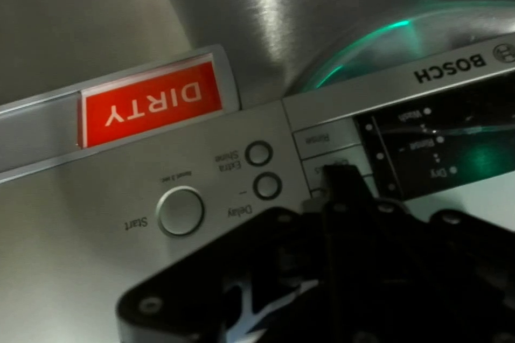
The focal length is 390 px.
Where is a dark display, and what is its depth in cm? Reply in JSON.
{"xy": [492, 126], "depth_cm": 18.0}
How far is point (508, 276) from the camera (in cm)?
10.9
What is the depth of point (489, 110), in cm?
18.3
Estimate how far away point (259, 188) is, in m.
0.179
